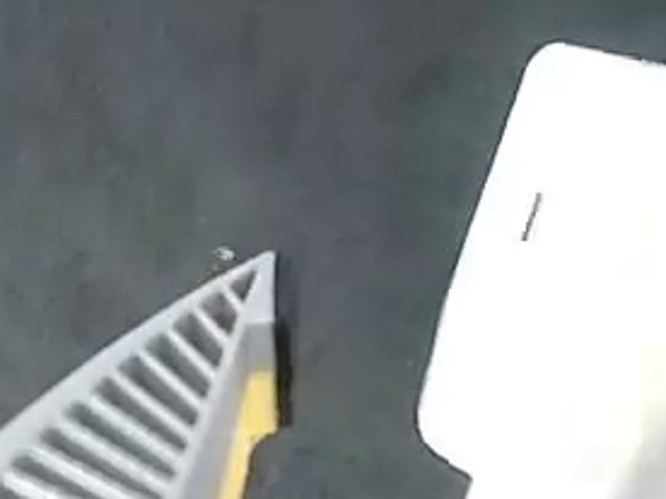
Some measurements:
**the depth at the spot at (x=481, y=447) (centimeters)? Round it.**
Roughly 12 cm.

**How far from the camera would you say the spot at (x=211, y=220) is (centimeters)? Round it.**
Roughly 17 cm.

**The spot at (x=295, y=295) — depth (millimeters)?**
Roughly 161 mm.

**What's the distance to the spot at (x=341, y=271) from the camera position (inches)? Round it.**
Roughly 6 in.

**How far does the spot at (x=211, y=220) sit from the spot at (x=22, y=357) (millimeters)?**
Roughly 41 mm.

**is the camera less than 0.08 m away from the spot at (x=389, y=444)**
No.

